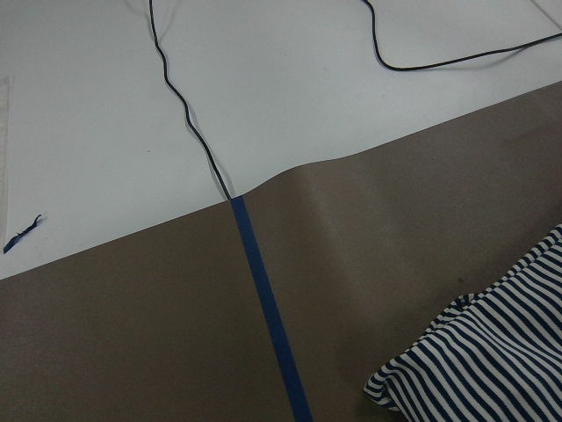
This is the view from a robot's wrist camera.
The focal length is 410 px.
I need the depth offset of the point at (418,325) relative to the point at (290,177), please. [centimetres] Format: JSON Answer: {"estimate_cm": -6.0}
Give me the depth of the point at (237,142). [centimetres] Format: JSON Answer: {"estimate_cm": 47.2}
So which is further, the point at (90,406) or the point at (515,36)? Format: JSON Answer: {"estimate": "point at (515,36)"}
